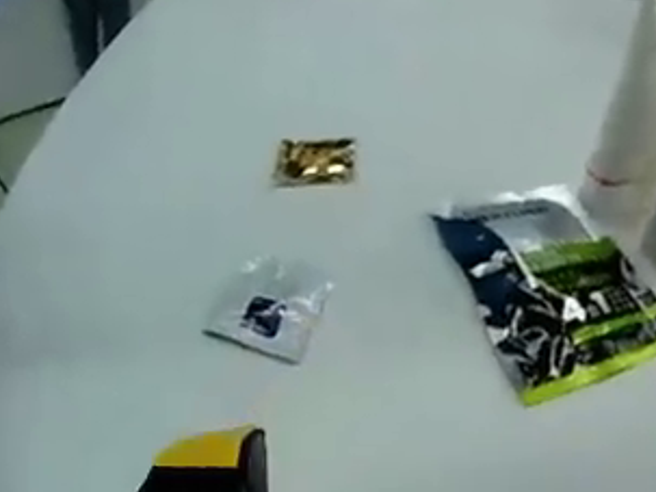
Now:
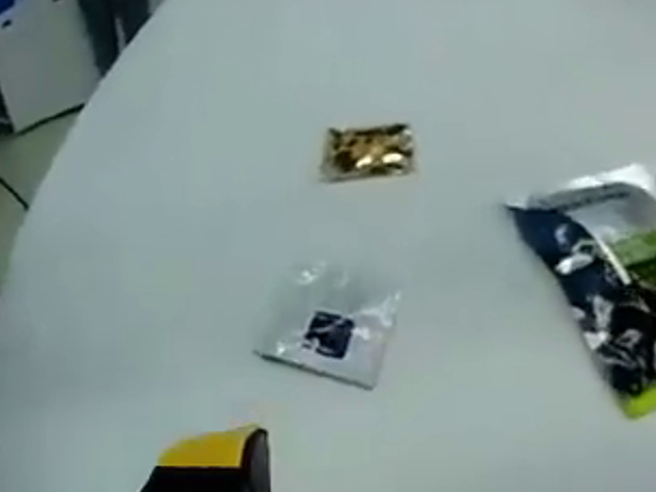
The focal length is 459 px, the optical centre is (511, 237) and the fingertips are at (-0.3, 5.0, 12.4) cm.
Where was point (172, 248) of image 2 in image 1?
[135, 237]
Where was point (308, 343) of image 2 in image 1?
[245, 322]
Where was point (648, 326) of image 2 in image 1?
[552, 327]
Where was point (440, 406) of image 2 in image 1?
[355, 383]
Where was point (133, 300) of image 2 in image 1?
[98, 282]
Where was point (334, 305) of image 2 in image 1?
[271, 292]
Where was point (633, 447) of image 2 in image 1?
[530, 434]
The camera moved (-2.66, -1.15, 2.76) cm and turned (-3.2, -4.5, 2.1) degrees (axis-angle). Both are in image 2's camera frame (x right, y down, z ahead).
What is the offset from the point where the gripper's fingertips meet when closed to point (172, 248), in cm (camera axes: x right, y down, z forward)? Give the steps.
In image 1: (135, 237)
Lens distortion: too large to triangulate
Depth ≈ 22.7 cm
Right of the camera ≈ -21.1 cm
Down from the camera ≈ 0.7 cm
Offset = (right, down, depth) − fingertips = (-21.1, 0.7, 22.7) − (-0.3, 5.0, 12.4) = (-20.8, -4.3, 10.3) cm
Would closing now pinch that exact spot? no
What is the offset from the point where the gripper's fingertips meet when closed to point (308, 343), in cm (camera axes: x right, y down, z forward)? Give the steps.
In image 1: (245, 322)
Lens distortion: too large to triangulate
Depth ≈ 20.3 cm
Right of the camera ≈ -9.9 cm
Down from the camera ≈ 5.2 cm
Offset = (right, down, depth) − fingertips = (-9.9, 5.2, 20.3) − (-0.3, 5.0, 12.4) = (-9.6, 0.2, 7.9) cm
Would closing now pinch that exact spot? no
